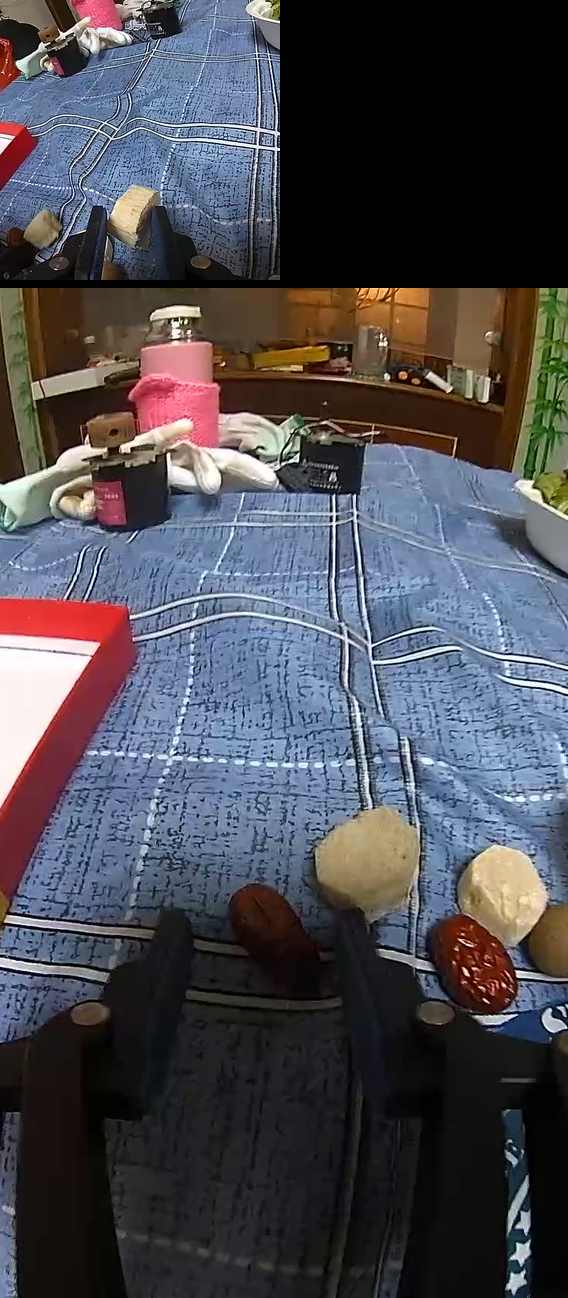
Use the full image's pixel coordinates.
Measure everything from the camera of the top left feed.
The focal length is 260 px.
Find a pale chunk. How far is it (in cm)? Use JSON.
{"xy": [135, 220], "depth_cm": 11.1}
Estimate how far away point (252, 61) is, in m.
0.273
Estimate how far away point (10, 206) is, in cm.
22.8
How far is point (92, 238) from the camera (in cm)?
9.1
